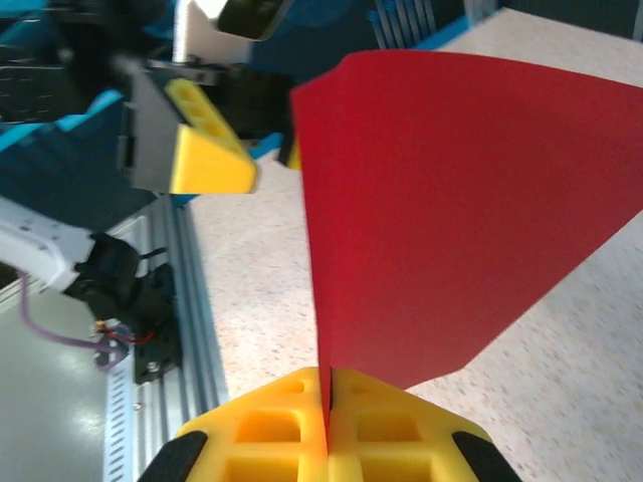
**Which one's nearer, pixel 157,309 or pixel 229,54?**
It looks like pixel 229,54 is nearer.

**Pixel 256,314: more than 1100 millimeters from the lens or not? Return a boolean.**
false

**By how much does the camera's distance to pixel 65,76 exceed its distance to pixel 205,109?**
The gap is 70 millimeters.

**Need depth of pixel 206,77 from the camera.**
It's roughly 239 millimeters from the lens.

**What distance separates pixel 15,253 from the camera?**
Roughly 412 millimeters.

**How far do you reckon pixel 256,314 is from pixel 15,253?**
Straight line: 272 millimeters.

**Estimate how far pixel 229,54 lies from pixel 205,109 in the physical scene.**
Best guess: 86 millimeters.

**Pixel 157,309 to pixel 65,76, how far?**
It comes to 352 millimeters.

